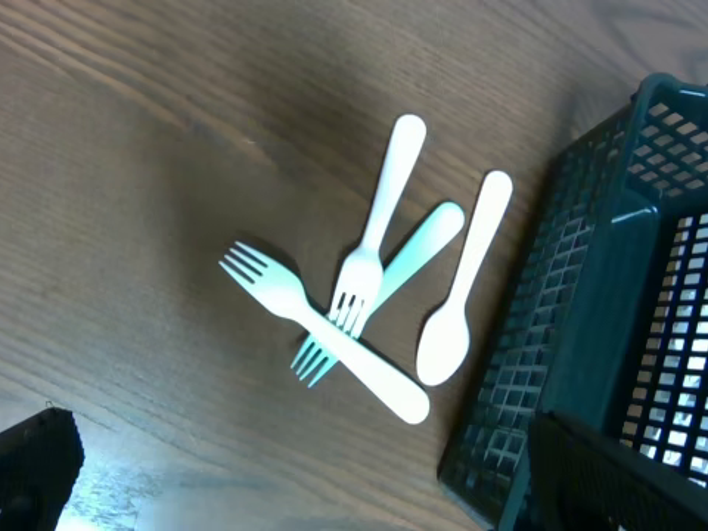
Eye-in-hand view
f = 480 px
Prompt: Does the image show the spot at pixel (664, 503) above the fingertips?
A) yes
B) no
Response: B)

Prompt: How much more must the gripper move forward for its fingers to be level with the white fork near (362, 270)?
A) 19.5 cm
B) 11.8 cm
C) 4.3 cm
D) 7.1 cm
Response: A)

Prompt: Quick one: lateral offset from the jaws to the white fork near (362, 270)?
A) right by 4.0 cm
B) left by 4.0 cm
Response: A)

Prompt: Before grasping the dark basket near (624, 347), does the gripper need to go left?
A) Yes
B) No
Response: B)

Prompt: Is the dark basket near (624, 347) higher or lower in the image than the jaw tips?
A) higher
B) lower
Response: A)

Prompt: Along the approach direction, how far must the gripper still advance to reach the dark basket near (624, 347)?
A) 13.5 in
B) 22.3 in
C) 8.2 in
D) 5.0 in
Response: C)

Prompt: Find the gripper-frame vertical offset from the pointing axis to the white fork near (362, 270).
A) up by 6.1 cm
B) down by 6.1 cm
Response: B)

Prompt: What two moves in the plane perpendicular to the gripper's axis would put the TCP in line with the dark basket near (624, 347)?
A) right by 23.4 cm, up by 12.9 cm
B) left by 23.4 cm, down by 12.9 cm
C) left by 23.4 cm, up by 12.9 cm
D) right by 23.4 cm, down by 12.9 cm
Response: D)

